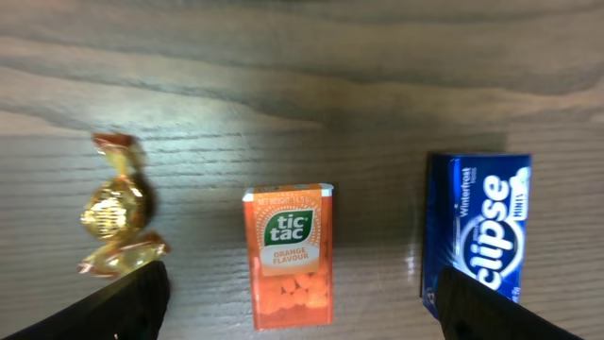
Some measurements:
Where do I need to move, side to side and up and down, to be pointing at the gold candy at pixel (119, 205), in centimeters? Reply in plain English.
Go 7.5 cm left and 0.6 cm up.
My fingers vs the orange box at pixel (290, 254): how far apart, left to right, in centimeters? Reply in plain English.
Probably 0.4 cm left.
Is the blue box at pixel (481, 235) sitting left or right of the fingertips? Reply in plain English.
Right for the blue box at pixel (481, 235).
Please estimate how far the blue box at pixel (481, 235) lies ahead of the gripper tips along its pointing axis. Use centimeters. Reply in plain English.
The blue box at pixel (481, 235): 3.8 cm.
For this image, determine the depth of the orange box at pixel (290, 254). Use centimeters. Reply in plain English.
It's 13.0 cm away.
After a 2 cm push forward along its pointing axis, is the end effector still shy of the gold candy at pixel (119, 205)? (yes/no)
Yes
